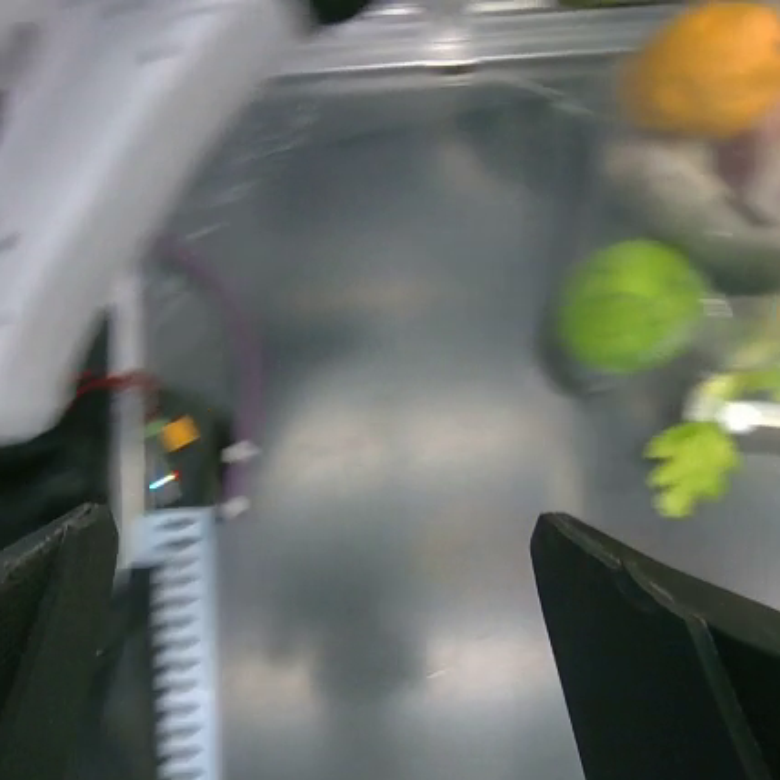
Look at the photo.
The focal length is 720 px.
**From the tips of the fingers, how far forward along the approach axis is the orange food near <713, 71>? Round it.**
About 11 in.

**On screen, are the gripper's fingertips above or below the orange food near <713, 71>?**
Below.

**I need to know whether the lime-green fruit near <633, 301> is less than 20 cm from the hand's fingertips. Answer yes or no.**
No.

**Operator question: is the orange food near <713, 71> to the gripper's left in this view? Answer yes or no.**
No.

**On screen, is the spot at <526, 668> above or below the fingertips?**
Below.

